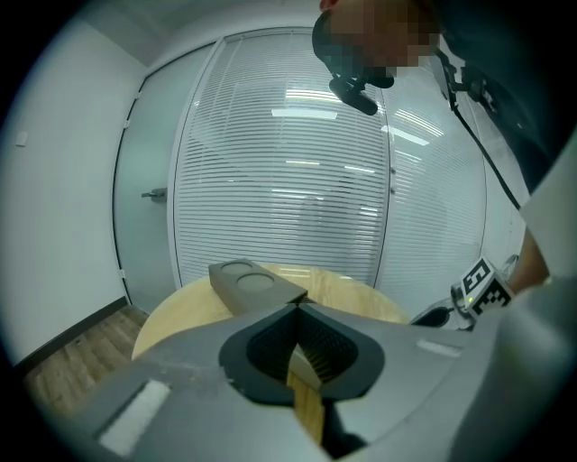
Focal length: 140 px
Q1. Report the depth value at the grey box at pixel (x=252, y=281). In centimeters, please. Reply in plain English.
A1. From where the picture was taken, the grey box at pixel (x=252, y=281) is about 28.2cm away.

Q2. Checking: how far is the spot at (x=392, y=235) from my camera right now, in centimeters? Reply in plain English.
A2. The range from the camera to the spot at (x=392, y=235) is 61.3cm.

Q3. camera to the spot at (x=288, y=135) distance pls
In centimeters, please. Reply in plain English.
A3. From the lens, the spot at (x=288, y=135) is about 55.2cm away.

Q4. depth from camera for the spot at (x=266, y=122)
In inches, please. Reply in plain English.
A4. From the viewpoint of this photo, the spot at (x=266, y=122) is 21.3in away.

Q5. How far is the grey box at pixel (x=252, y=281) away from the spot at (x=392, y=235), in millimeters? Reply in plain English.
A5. The 3D distance between the grey box at pixel (x=252, y=281) and the spot at (x=392, y=235) comes to 698mm.

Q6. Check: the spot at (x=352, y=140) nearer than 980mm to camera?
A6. Yes

